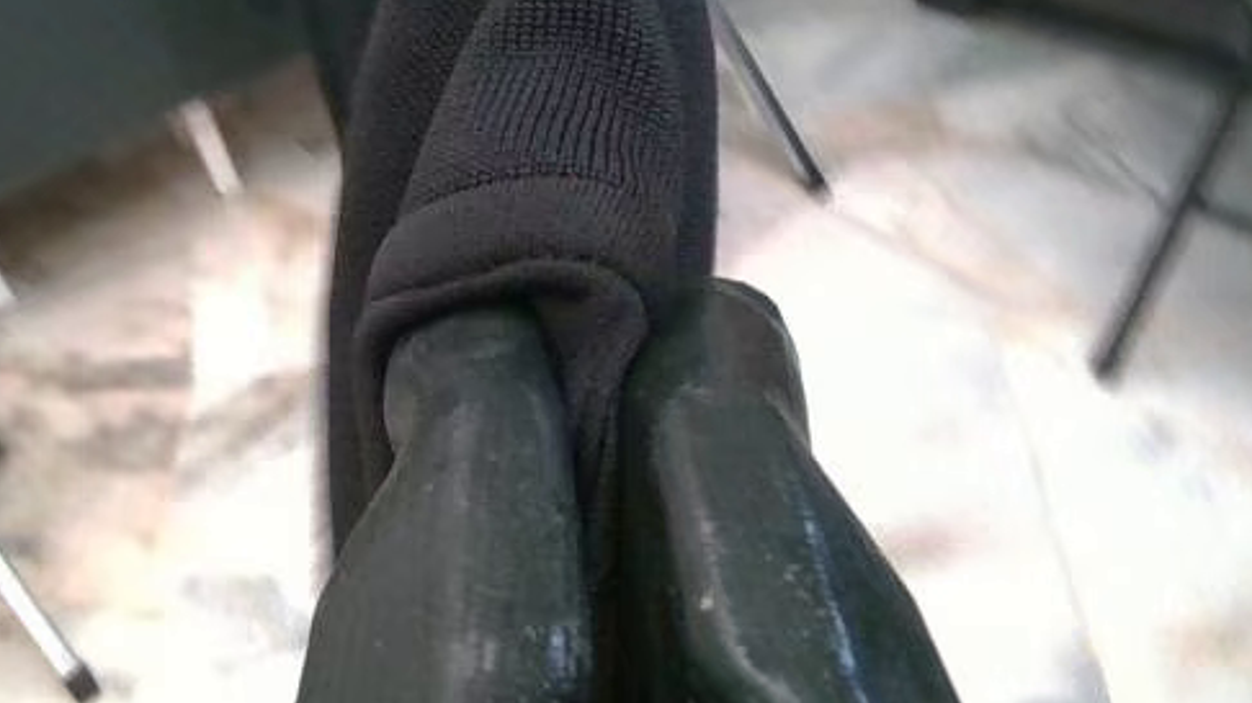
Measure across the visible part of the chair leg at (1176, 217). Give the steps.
True size ≈ 28.6 cm
Edge pixels: (1098, 377), (1240, 88)
Size in pixels = √((1240 − 1098)² + (377 − 88)²) = 322 px
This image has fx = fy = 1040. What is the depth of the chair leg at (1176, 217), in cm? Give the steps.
Depth = focal length × true size ÷ size in pixels = 1040 × 28.6 ÷ 322 = 92.4 cm
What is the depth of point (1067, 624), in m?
0.83
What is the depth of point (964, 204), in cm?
123.0
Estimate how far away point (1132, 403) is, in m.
0.97
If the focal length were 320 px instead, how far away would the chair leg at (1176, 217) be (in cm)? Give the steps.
Depth = focal length × true size ÷ size in pixels = 320 × 28.6 ÷ 322 = 28.4 cm
